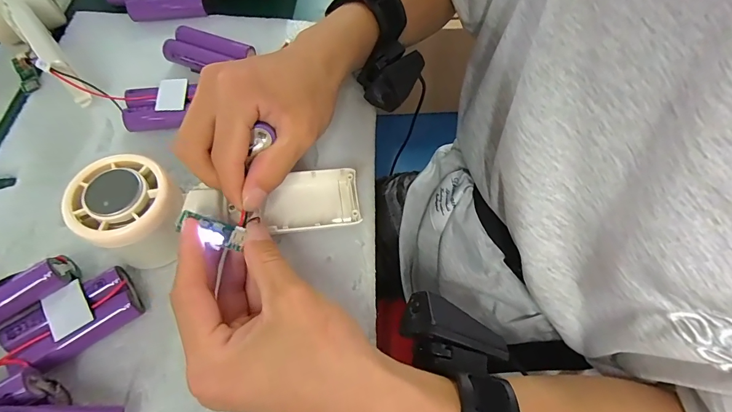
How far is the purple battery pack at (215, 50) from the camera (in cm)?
31.1
